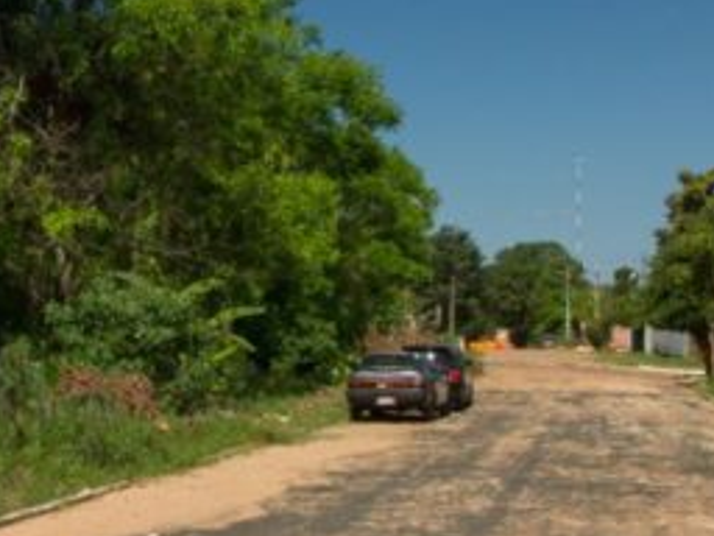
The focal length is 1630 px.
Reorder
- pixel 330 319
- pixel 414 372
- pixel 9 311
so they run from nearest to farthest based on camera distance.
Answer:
1. pixel 9 311
2. pixel 414 372
3. pixel 330 319

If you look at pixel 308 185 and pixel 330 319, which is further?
pixel 330 319

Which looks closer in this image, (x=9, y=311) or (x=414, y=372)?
(x=9, y=311)

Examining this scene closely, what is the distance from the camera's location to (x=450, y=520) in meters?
17.0

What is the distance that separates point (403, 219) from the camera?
5534 cm

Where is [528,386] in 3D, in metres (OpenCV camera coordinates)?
(5.67, 4.03, 57.36)

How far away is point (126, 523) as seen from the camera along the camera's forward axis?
53.8 ft

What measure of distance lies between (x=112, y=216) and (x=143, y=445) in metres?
9.05

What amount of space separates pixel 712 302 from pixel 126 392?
102 ft

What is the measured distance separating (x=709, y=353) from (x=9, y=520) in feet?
173

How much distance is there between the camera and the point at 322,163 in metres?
51.6

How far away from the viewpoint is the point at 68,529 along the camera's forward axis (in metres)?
15.8

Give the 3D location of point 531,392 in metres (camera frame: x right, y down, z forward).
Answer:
(5.27, 3.86, 52.47)

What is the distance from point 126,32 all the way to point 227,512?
1491cm

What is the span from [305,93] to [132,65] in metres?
17.7

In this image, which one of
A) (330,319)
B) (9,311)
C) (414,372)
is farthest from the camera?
(330,319)

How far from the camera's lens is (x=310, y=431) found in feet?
107

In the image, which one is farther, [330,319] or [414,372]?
[330,319]

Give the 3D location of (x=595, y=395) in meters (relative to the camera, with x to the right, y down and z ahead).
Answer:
(6.95, 3.79, 50.70)

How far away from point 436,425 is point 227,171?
703 cm

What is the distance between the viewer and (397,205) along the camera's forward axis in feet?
179

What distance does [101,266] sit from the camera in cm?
3137

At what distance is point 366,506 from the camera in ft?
60.0
